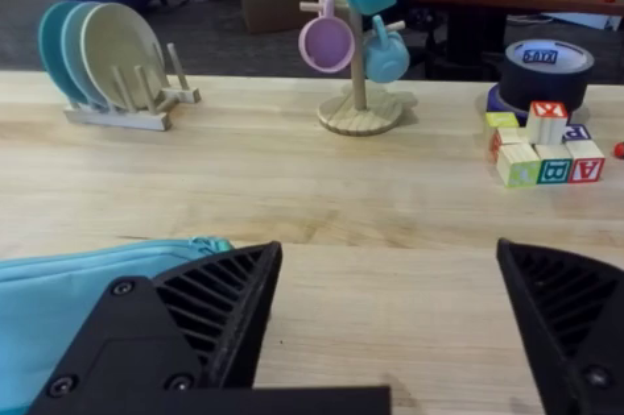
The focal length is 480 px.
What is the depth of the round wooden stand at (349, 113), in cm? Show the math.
Real size: about 9.6 cm
Edge pixels: (318, 113), (401, 113)
Size in pixels = 401 - 318 = 83 px
Depth = focal length * real size / size in pixels = 480 * 9.6 / 83 = 55.5 cm
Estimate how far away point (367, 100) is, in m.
0.58
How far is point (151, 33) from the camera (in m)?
0.58
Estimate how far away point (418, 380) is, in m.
0.31
